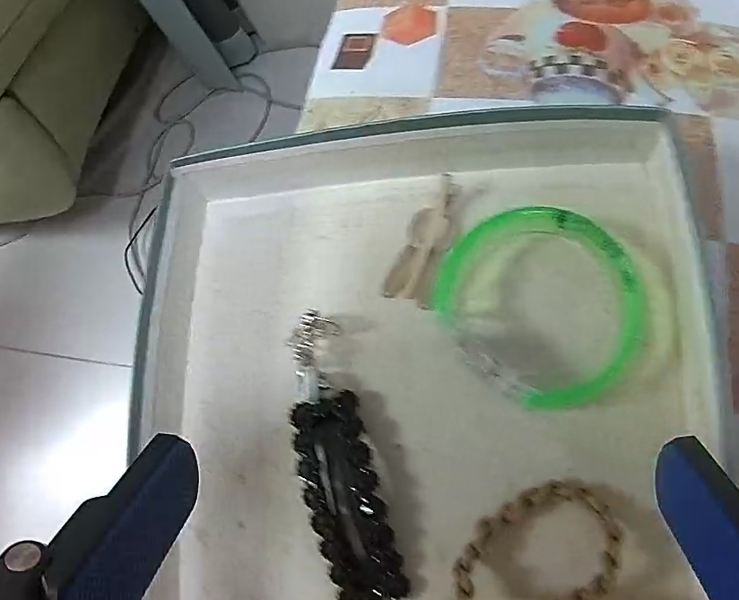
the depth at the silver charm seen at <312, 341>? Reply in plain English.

Approximately 22.0 centimeters.

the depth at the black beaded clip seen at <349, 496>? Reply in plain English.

Approximately 18.8 centimeters.

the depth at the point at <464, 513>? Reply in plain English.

Approximately 18.4 centimeters.

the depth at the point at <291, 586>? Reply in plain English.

Approximately 19.1 centimeters.

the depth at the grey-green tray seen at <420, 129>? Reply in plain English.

Approximately 20.6 centimeters.

